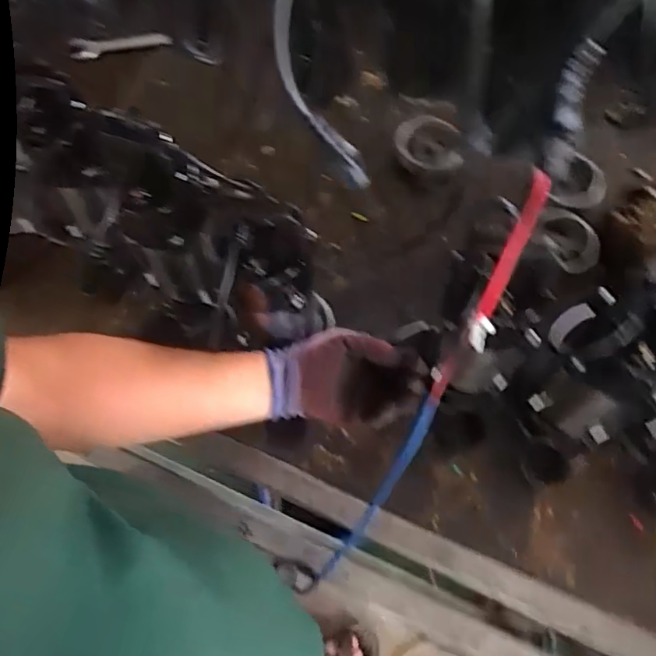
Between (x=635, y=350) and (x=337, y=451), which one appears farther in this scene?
(x=337, y=451)

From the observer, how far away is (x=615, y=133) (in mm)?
933

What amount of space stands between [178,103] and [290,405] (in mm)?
579

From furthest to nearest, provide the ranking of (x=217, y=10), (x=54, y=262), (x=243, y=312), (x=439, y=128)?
(x=439, y=128), (x=54, y=262), (x=243, y=312), (x=217, y=10)

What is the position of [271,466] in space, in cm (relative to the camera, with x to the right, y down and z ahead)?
(-6.9, 16.8, 74.0)

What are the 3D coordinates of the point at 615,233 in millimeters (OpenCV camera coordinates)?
(372, -123, 790)

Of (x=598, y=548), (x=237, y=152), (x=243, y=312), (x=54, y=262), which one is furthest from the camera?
(x=237, y=152)

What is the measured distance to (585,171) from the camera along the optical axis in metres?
0.844

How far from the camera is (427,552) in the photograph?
701mm

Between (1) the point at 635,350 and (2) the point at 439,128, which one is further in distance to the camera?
(2) the point at 439,128

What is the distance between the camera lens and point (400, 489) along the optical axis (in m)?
0.780

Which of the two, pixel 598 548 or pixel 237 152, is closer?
pixel 598 548

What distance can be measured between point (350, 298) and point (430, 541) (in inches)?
13.35

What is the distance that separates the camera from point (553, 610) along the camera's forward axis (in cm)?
66.6

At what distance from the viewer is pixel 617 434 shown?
27.75 inches

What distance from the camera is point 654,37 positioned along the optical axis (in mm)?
888

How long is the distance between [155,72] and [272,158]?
23.4 cm

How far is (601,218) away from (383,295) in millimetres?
305

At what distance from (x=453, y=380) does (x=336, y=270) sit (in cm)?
23.7

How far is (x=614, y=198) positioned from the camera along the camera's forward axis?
2.731 feet

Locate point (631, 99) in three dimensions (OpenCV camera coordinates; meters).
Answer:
(0.456, -0.343, 0.915)

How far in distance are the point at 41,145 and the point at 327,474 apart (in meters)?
0.484

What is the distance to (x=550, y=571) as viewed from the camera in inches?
27.27
